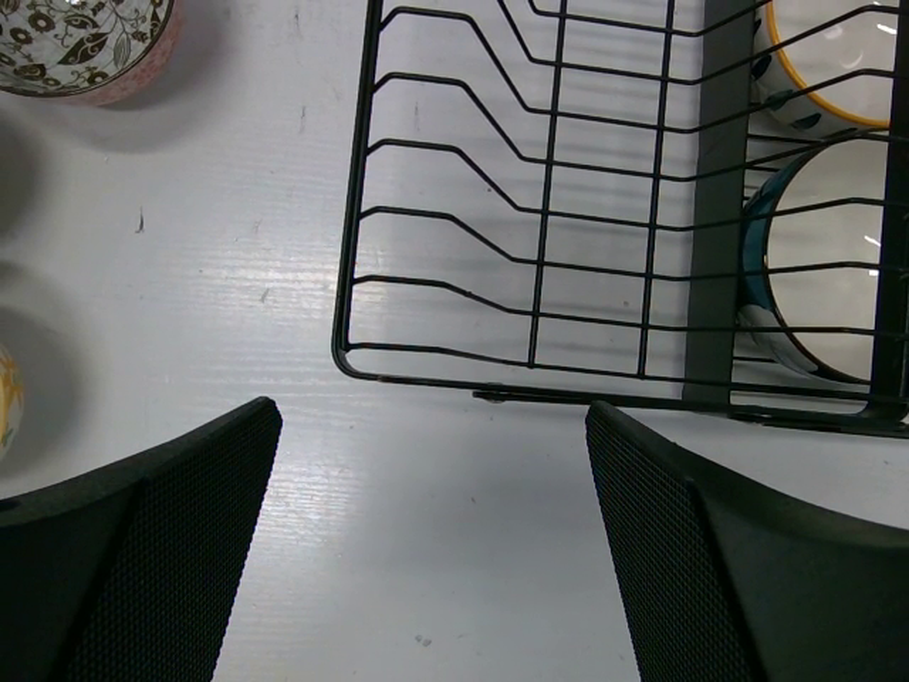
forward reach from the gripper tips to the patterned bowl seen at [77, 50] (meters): 0.228
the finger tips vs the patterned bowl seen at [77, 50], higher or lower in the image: lower
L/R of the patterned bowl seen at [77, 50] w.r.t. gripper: left
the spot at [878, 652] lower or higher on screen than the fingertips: lower
